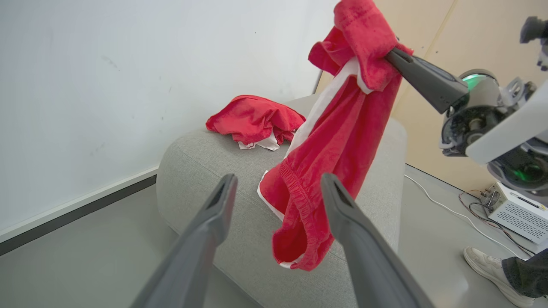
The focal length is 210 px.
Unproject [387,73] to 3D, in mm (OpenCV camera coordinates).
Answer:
(109, -87, 197)

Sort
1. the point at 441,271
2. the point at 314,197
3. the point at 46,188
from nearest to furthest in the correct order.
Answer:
the point at 314,197
the point at 46,188
the point at 441,271

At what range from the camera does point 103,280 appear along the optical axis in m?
0.498

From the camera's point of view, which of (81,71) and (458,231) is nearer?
(81,71)

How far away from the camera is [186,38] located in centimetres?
62.0

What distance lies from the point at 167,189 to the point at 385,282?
1.707 ft

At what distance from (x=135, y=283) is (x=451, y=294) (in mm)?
1021

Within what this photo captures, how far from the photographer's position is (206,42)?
0.685 m

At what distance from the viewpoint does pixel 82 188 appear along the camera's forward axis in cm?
58.0

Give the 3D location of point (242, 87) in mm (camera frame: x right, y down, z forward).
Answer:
(-143, -352, 962)

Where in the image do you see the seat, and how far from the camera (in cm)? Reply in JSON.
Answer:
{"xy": [201, 158], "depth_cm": 45.7}

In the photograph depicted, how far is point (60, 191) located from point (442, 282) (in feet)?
4.182

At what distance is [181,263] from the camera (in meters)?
0.063

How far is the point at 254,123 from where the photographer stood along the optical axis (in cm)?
44.8

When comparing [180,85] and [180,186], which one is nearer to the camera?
[180,186]

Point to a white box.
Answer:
(518, 213)

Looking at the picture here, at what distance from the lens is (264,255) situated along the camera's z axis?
0.389 m

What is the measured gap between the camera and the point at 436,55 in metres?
1.177

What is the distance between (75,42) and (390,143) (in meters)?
0.956
